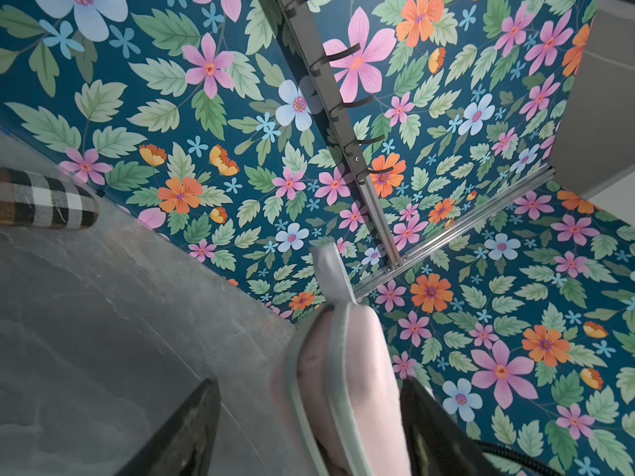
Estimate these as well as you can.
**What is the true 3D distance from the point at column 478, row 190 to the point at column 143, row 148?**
Around 33.1 inches, point to point.

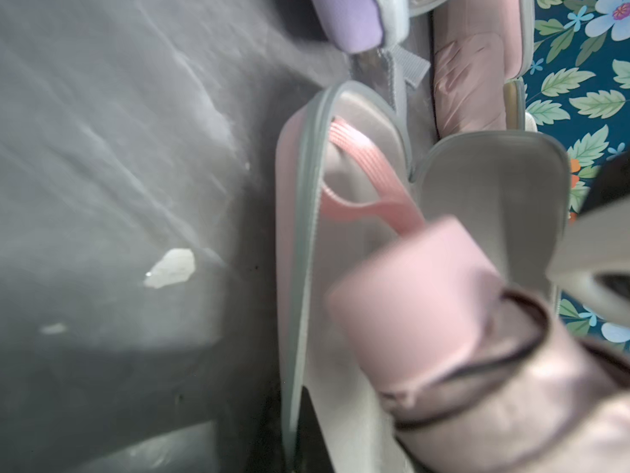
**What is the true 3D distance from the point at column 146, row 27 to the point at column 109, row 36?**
Around 0.4 inches, point to point.

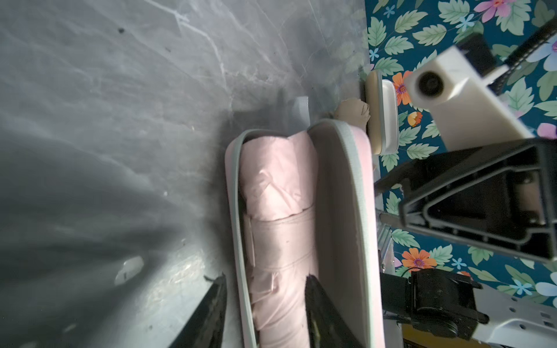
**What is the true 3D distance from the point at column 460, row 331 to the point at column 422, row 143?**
Around 18.7 inches, point to point.

